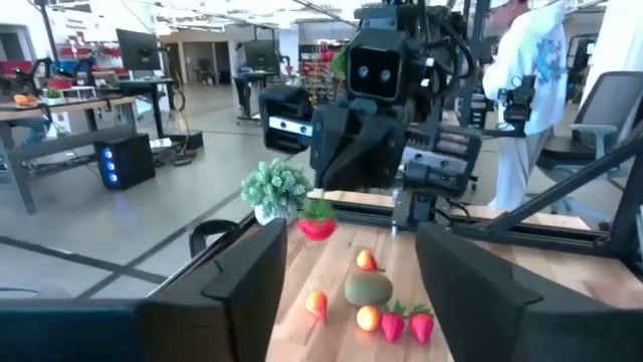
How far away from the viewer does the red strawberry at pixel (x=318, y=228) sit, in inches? 9 inches
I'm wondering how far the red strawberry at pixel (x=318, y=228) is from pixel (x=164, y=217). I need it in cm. 294 centimeters
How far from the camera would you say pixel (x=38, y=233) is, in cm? 254 centimeters
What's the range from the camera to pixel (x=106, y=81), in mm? 3772 millimeters
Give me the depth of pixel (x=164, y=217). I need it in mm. 2806 millimeters
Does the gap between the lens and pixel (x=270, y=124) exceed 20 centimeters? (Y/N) Y
